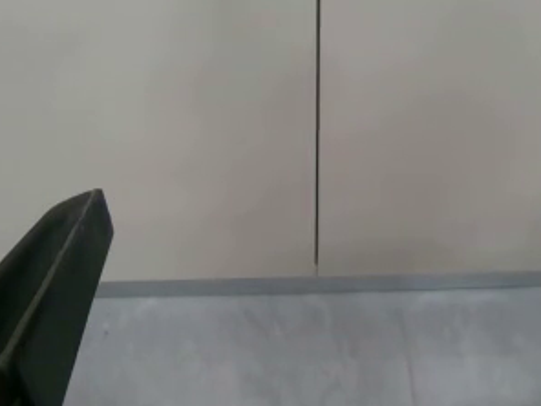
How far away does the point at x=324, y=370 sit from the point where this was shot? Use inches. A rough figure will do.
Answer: Estimated at 29 inches.
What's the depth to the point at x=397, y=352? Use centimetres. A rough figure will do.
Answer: 76 centimetres, roughly.
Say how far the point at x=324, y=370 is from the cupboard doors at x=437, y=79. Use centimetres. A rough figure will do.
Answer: About 40 centimetres apart.
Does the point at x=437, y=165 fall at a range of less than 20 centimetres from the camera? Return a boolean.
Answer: False
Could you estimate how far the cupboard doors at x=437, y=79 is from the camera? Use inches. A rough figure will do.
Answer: I'd say 21 inches.
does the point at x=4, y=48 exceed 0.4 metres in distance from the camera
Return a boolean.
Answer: True
